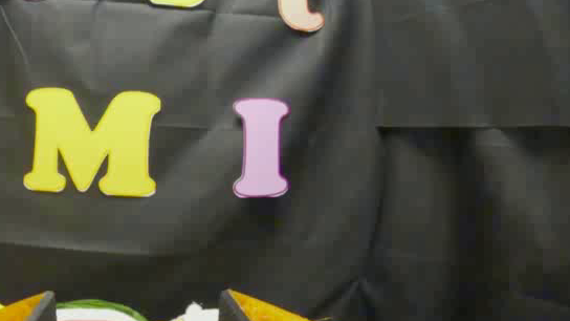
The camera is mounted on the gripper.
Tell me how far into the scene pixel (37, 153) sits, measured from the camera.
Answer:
Roughly 66.2 centimetres from the viewpoint.
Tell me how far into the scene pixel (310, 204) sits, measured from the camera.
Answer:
Roughly 99.7 centimetres from the viewpoint.
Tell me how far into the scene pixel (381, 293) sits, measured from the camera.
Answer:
Roughly 103.0 centimetres from the viewpoint.
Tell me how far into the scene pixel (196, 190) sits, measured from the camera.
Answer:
Roughly 83.8 centimetres from the viewpoint.
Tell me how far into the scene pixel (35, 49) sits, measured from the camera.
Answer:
Roughly 65.3 centimetres from the viewpoint.
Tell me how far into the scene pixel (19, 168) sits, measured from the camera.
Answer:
Roughly 63.8 centimetres from the viewpoint.
